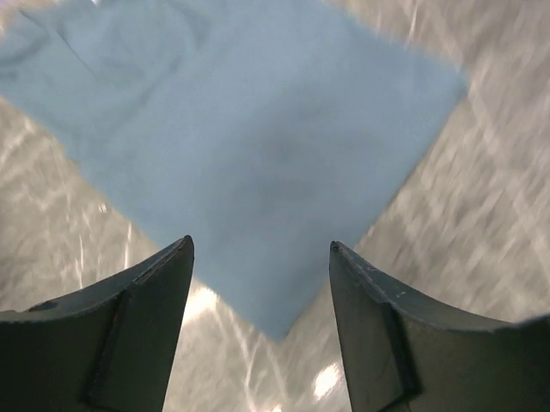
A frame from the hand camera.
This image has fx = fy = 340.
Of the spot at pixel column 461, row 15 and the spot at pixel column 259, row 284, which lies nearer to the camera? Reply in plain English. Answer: It's the spot at pixel column 259, row 284.
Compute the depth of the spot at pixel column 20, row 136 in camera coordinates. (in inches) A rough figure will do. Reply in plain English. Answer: Close to 14 inches.
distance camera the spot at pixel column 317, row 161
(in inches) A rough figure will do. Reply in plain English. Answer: Estimated at 13 inches.
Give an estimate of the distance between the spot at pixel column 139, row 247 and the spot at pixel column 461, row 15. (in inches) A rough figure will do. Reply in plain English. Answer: Approximately 16 inches.
